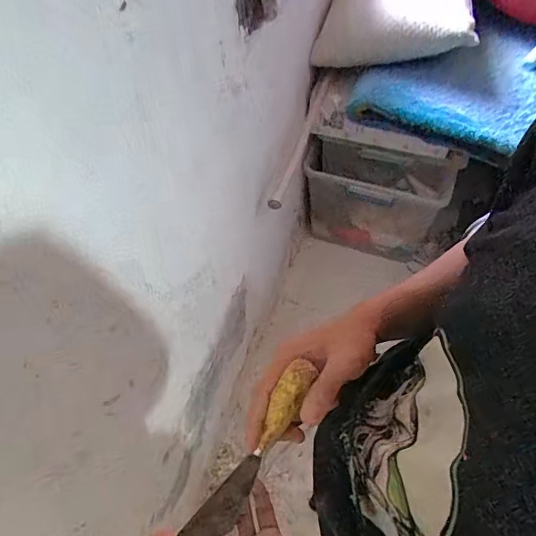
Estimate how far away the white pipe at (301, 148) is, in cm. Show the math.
Endpoints: (329, 73), (272, 209)
True span ~ 40.9 cm
Span in the image = sqrt((329 - 272)**2 + (209 - 73)**2) = 147 px
Focal length ~ 460 px
Distance = focal length * true span / span in the image = 460 * 40.9 / 147 = 128.0 cm
